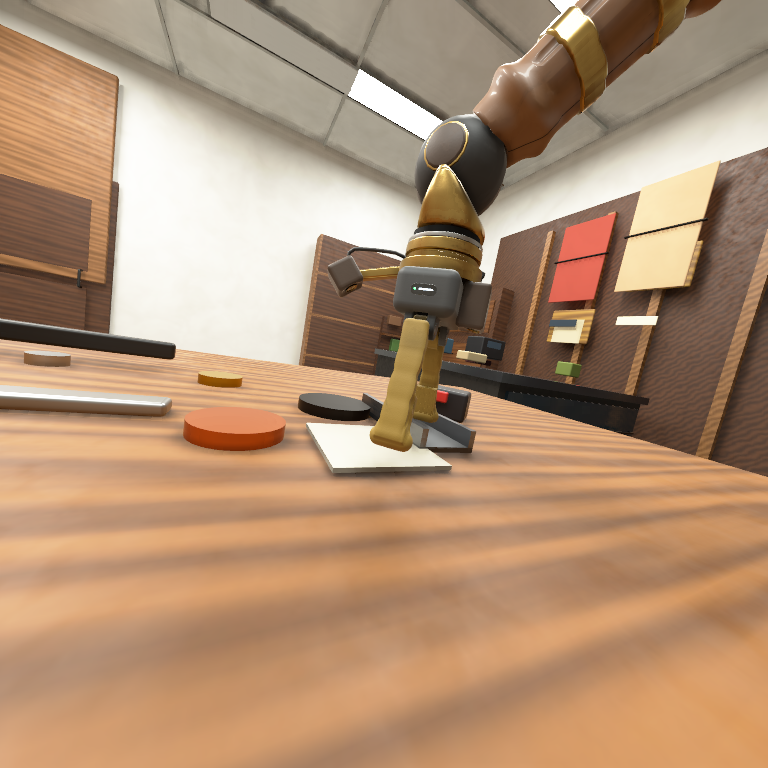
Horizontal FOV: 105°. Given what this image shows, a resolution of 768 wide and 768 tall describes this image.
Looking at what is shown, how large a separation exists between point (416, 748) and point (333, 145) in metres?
5.049

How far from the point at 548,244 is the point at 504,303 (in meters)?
0.730

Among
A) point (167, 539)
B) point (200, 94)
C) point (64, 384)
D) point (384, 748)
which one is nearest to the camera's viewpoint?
point (384, 748)

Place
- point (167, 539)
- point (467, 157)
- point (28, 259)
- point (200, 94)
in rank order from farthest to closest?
point (200, 94)
point (28, 259)
point (467, 157)
point (167, 539)

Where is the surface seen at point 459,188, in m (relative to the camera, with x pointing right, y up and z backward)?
(0.054, 0.140, -0.209)

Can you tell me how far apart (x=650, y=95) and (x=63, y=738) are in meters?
4.229

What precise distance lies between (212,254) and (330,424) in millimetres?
4196

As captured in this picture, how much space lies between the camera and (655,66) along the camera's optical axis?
2268 millimetres

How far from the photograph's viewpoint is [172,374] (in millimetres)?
455

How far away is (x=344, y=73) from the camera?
2.726 metres

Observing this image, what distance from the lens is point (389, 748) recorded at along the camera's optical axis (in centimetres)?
7.3

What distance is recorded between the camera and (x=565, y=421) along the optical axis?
738 mm

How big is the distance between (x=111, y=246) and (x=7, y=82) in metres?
1.419

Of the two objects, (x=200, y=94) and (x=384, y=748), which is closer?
(x=384, y=748)

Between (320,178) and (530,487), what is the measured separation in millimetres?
4766

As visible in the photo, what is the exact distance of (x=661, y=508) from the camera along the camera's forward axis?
0.267 meters

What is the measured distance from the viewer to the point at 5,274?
284.0 cm

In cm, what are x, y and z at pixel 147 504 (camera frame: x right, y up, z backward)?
(-11.9, -6.0, -14.6)

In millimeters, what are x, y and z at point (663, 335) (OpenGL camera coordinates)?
(2165, 376, -2260)

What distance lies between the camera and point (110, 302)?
3.247 metres

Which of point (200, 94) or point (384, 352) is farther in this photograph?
point (200, 94)

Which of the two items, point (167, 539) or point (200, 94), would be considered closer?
point (167, 539)

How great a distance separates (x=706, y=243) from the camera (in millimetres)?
2100
